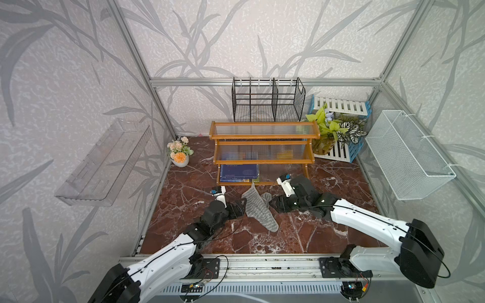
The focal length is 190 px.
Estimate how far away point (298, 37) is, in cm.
82.6
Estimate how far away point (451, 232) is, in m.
0.646
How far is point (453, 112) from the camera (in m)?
0.640
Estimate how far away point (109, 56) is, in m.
0.728
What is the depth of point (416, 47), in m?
0.777
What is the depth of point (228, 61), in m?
0.907
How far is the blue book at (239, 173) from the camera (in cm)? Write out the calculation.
Endpoints: (219, 173), (259, 173)
Physical size ≈ 21.6 cm
Apparent size = 259 - 219 = 40 px
Depth = focal length · physical size / apparent size = 190 · 21.6 / 40 = 102.6 cm
